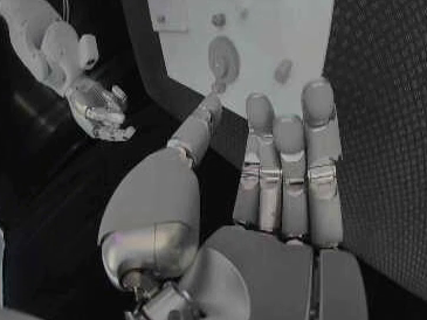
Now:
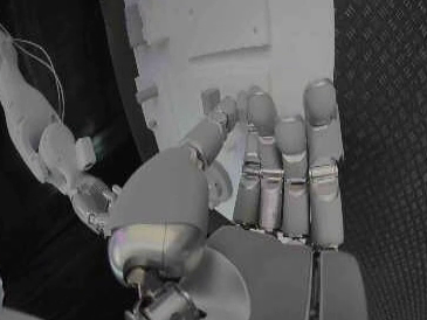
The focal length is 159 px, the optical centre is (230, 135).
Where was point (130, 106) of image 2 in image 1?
[134, 21]
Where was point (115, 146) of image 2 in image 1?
[115, 79]
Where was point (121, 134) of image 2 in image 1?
[121, 67]
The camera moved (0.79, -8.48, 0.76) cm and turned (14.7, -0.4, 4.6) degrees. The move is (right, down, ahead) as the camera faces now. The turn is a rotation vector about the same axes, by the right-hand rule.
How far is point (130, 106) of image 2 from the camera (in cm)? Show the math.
Match in image 1: (134, 21)
Lens distortion: too large to triangulate
Depth by eye: about 49.0 cm
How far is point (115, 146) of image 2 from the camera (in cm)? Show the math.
Match in image 1: (115, 79)
Lens distortion: too large to triangulate
Depth by eye: about 110.1 cm
